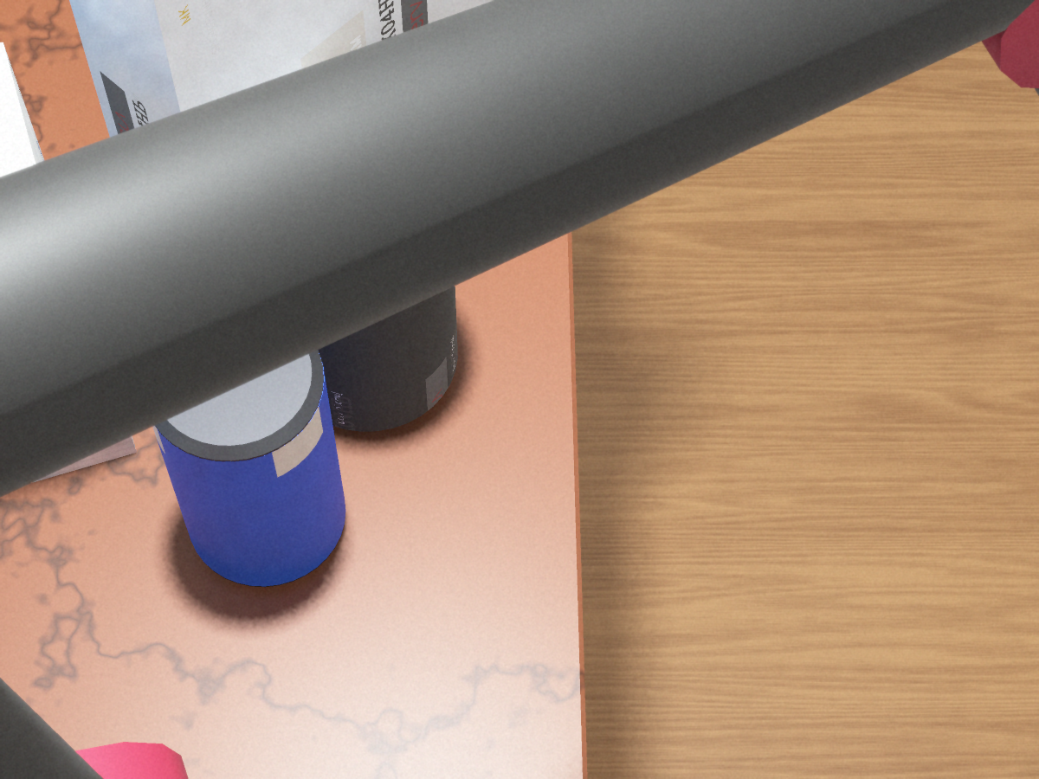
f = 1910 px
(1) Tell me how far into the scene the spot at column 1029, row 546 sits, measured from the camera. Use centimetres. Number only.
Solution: 159.7
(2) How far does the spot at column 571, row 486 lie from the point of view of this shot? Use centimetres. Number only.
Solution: 81.5
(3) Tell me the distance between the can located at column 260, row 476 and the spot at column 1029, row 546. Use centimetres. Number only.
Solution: 104.1
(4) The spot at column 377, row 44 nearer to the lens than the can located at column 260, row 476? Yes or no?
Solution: yes
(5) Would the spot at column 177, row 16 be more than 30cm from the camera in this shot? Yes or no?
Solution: yes
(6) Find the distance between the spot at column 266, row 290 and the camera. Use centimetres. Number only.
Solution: 37.9
